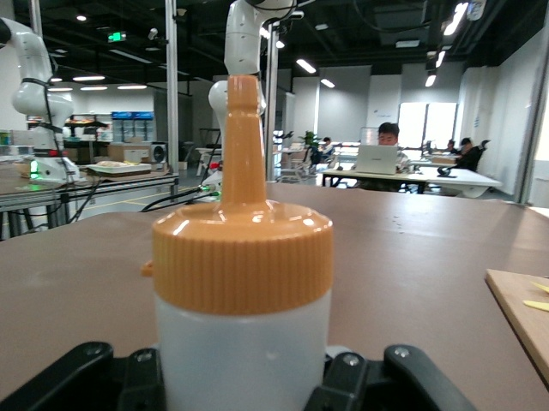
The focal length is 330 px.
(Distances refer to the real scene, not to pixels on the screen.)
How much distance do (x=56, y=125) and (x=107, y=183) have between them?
33.0cm

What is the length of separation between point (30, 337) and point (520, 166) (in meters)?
1.64

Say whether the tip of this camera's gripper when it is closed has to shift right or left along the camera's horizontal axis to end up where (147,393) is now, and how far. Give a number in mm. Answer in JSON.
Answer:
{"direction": "left", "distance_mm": 24}

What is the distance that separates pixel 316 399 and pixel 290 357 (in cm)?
1.8

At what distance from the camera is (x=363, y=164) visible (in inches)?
103.39

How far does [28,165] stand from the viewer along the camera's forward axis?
1477 mm

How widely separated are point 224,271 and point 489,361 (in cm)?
39.1

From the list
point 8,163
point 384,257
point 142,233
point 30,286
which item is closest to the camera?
point 30,286

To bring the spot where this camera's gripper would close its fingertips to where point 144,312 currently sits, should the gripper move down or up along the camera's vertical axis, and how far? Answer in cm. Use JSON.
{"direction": "down", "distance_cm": 7.3}

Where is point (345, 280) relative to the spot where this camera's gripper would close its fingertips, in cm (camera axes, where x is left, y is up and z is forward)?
(-12.2, -6.0, 37.8)

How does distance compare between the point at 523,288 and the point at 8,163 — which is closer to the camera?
the point at 523,288

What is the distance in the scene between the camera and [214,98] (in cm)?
97.7

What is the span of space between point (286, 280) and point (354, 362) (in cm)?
5.2

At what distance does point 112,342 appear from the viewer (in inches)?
13.87

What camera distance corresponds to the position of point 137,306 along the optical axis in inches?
16.84

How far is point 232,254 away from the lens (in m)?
0.07

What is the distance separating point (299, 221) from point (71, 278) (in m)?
0.53

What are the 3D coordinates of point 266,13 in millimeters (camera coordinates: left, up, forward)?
(31, 573, 972)

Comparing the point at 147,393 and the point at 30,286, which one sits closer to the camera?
the point at 147,393

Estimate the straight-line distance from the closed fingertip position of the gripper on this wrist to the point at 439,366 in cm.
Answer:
26.8

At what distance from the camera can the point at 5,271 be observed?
1.682 ft

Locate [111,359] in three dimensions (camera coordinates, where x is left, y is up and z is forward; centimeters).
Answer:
(5.0, -4.6, 10.0)

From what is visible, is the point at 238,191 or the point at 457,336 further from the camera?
the point at 457,336

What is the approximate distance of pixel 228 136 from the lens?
0.09 meters

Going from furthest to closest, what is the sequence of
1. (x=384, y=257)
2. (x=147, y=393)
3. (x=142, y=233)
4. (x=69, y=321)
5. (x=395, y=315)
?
(x=142, y=233), (x=384, y=257), (x=395, y=315), (x=69, y=321), (x=147, y=393)

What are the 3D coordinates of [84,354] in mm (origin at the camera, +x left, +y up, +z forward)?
(55, -43, 94)

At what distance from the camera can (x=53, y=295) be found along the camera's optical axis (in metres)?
0.44
